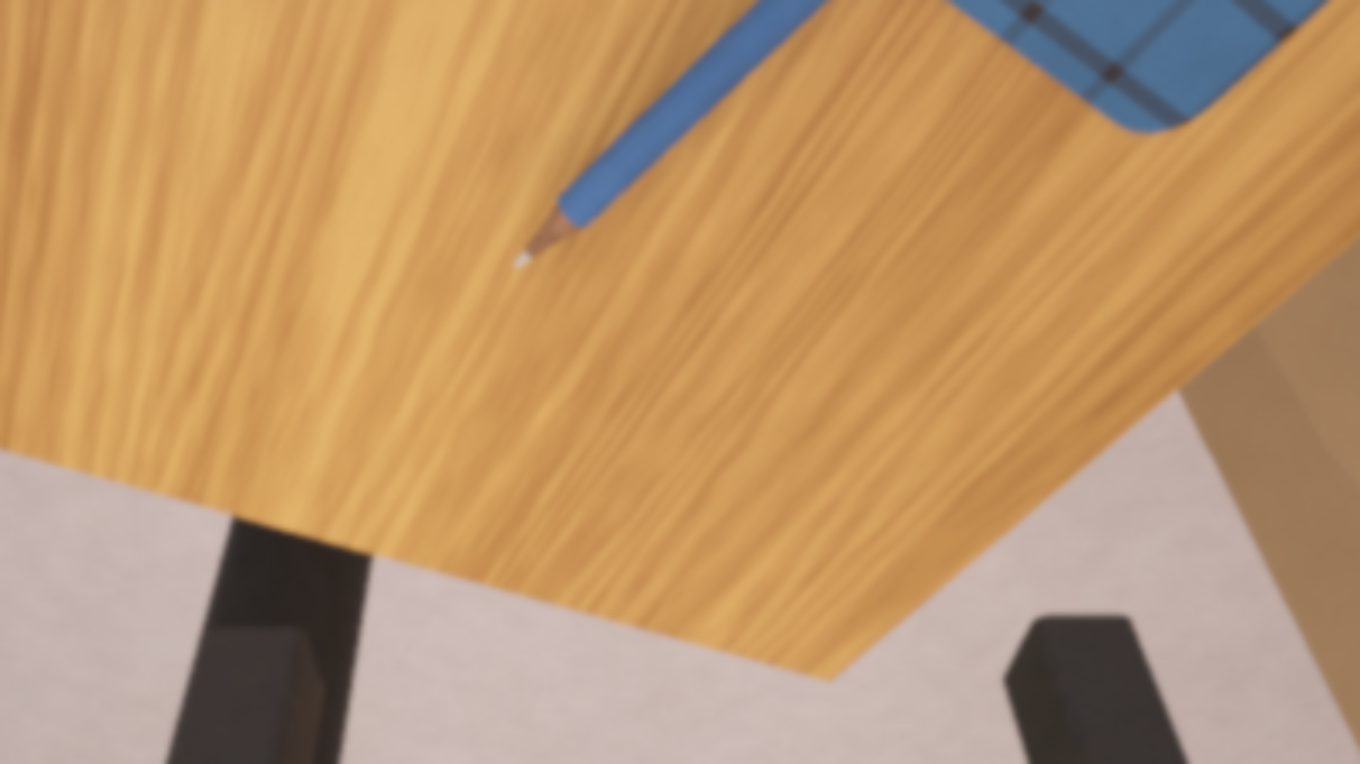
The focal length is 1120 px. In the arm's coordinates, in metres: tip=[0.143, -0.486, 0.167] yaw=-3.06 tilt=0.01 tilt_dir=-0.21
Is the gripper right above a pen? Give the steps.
Pen: pixel (772, 21)
Going straight down, the gripper lands at: (634, 92)
Error right in the image ~ 0.025 m
Error up in the image ~ 0.019 m
Image right, in the arm's axes = (cos(yaw), sin(yaw)) = (cos(-3.06), sin(-3.06)) = (-0.997, -0.082)
Image up, in the arm's axes = (-sin(yaw), cos(yaw)) = (0.082, -0.997)
Move = error right * image right + error up * image up = 0.025 * (-0.997, -0.082) + 0.019 * (0.082, -0.997) = (-0.023, -0.021) m
New position = tip + move = (0.143, -0.486) + (-0.023, -0.021) = (0.120, -0.507) m
Length of the move = sqrt((-0.023)**2 + (-0.021)**2) = 0.031 m
Lined up (within 0.02 m)? 0.031 >= 0.02, so no
